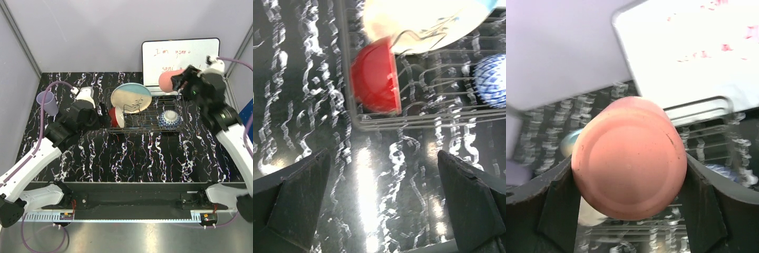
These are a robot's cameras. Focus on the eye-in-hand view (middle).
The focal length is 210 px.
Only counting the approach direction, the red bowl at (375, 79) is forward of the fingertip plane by 14.2 cm.
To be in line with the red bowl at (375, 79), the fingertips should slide 1.5 cm to the left.
